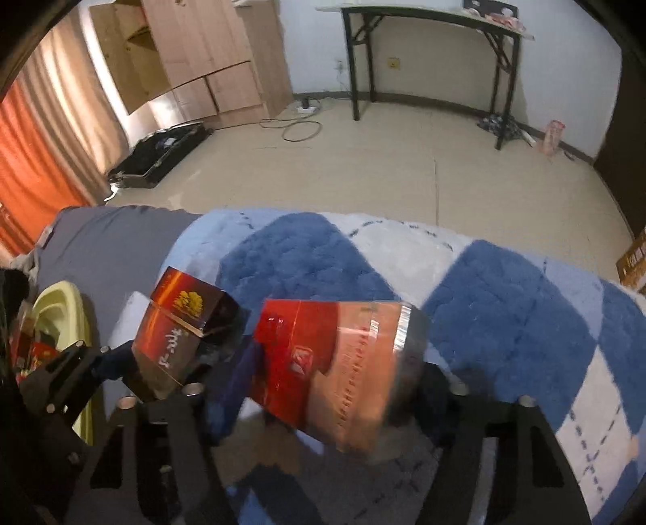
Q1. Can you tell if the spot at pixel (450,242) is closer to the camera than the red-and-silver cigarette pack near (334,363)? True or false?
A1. false

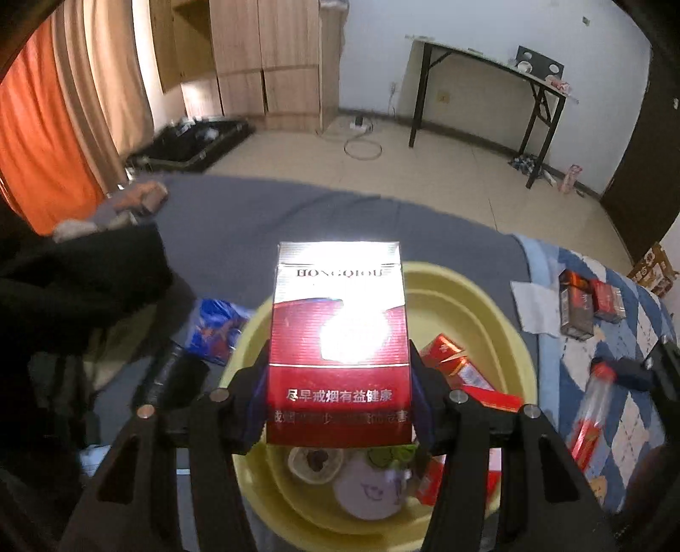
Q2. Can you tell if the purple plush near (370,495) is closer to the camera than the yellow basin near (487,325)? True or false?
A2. true

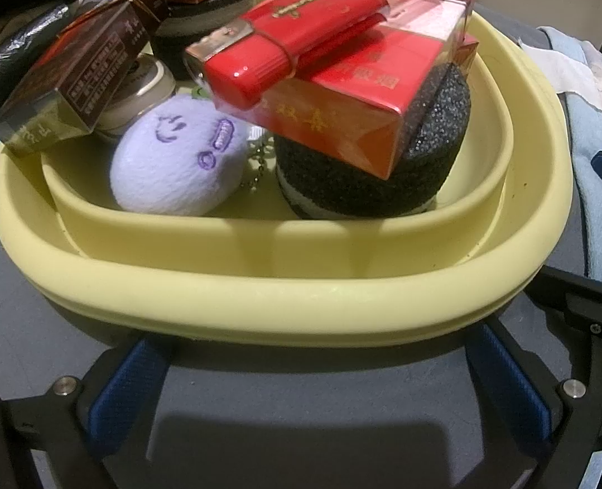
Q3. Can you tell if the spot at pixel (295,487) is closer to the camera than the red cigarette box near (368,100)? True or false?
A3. false

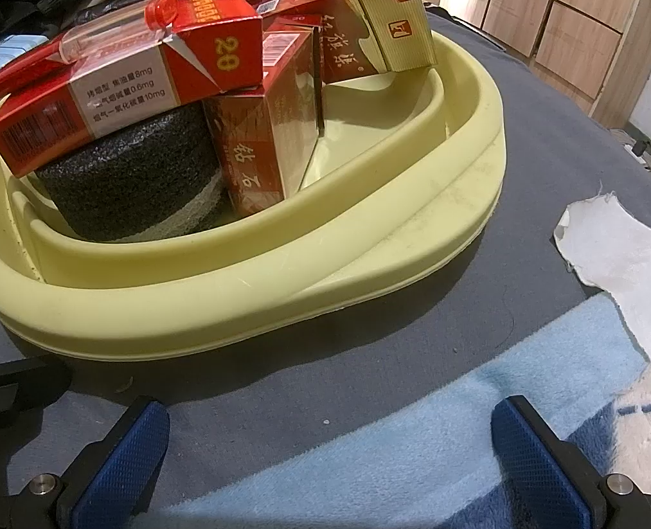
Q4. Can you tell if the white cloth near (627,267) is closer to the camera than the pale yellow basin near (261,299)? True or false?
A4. false

